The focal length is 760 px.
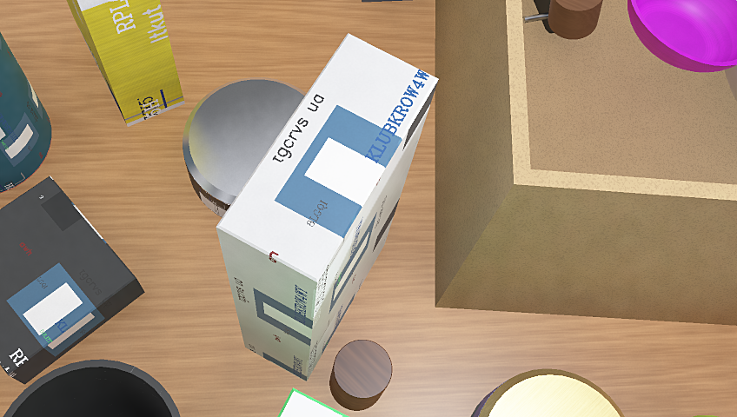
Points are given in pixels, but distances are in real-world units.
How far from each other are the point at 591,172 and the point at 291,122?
26.9 cm

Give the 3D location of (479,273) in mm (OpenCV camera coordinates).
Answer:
(55, 32, 382)

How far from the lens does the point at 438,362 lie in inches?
16.89

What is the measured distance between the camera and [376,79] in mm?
283

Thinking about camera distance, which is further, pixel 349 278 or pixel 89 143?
pixel 89 143

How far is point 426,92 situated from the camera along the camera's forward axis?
283 millimetres

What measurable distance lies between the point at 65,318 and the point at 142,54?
145mm

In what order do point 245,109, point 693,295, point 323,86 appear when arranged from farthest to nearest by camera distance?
point 245,109
point 693,295
point 323,86

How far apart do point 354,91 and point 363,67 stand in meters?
0.011

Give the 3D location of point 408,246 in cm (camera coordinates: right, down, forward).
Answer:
(2.4, 2.2, 45.5)

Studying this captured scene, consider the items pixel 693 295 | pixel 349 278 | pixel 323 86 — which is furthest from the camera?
pixel 693 295

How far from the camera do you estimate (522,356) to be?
43.5cm

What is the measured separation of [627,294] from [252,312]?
0.658 ft

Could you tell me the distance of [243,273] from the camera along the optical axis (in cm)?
28.8

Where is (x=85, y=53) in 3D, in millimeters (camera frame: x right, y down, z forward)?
(-179, -98, 485)

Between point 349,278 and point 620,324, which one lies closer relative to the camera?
point 349,278

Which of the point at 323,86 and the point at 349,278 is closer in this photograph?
the point at 323,86

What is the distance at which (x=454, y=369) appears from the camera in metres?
0.428

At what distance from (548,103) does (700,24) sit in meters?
0.101

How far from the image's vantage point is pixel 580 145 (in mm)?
489

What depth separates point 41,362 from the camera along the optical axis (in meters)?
0.397

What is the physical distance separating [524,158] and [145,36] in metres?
0.221

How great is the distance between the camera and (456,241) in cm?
38.9
